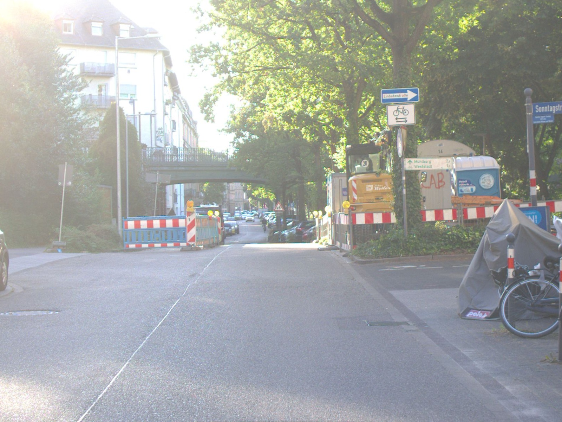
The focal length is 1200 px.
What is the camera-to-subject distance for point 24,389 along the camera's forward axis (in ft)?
31.9

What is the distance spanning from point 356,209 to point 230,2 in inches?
396

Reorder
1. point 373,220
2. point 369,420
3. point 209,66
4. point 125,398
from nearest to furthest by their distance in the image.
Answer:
point 369,420 < point 125,398 < point 373,220 < point 209,66

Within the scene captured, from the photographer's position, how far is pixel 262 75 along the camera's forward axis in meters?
42.2

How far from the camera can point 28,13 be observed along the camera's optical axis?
47.0 m

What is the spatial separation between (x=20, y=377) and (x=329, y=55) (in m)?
29.1

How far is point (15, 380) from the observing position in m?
10.2

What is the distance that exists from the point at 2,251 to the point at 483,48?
89.2 ft

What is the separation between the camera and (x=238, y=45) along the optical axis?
1610 inches

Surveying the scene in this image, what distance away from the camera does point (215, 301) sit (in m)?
17.3

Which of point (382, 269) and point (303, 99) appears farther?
point (303, 99)

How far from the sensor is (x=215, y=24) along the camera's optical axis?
1548 inches

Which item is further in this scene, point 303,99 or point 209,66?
point 303,99

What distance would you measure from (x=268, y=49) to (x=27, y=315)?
2765cm

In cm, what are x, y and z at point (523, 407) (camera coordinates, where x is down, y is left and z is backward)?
(144, -179, -891)

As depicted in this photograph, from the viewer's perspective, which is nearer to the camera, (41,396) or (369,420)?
(369,420)

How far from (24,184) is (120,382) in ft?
122

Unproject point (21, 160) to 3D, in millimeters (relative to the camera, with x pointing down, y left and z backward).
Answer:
(-1734, 8934, -41418)

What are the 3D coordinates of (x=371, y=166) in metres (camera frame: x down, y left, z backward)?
(-1.16, -2.39, -31.70)

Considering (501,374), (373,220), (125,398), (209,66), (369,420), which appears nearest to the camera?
(369,420)

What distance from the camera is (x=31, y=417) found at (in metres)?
8.40

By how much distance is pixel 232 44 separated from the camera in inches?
1630

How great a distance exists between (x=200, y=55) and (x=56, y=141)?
7.30 m
